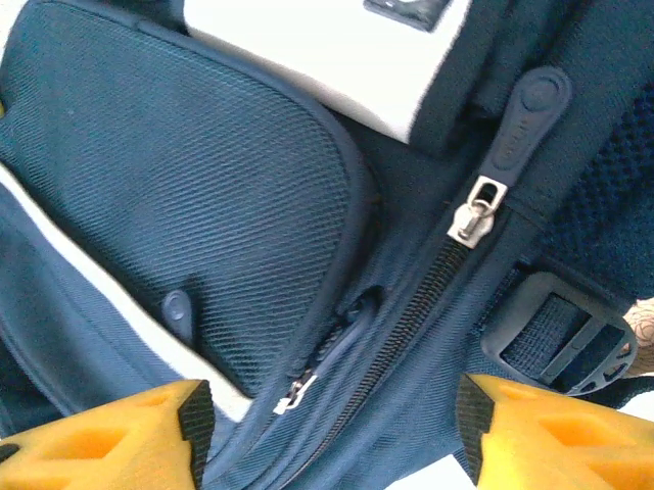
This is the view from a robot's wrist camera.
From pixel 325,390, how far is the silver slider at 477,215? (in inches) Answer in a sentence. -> The distance from pixel 325,390 to the silver slider at 477,215 is 3 inches.
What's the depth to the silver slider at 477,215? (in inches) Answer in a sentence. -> The camera sees the silver slider at 477,215 at a depth of 4 inches.
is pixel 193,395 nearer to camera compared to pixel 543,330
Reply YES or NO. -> YES.
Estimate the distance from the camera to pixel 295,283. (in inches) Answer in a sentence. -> The image puts pixel 295,283 at a depth of 5 inches.
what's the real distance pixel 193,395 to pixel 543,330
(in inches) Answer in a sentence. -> The actual distance between pixel 193,395 and pixel 543,330 is close to 4 inches.
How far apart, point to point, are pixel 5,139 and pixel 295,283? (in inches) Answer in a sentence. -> The straight-line distance between pixel 5,139 and pixel 295,283 is 8 inches.
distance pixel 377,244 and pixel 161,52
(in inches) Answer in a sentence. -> Taking depth into account, pixel 377,244 and pixel 161,52 are 4 inches apart.
